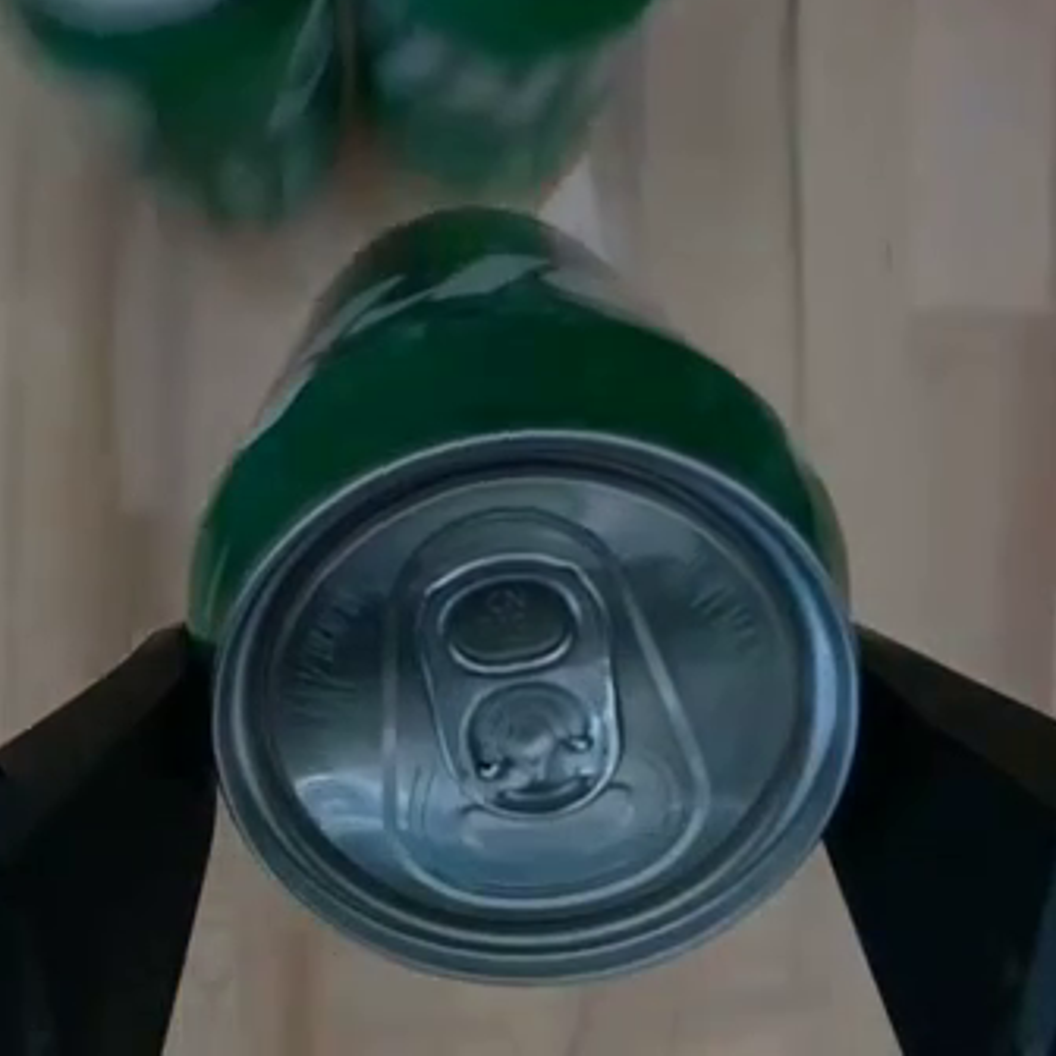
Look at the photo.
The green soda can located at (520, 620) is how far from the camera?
approx. 8.8 centimeters
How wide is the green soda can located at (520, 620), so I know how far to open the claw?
approx. 6.2 centimeters
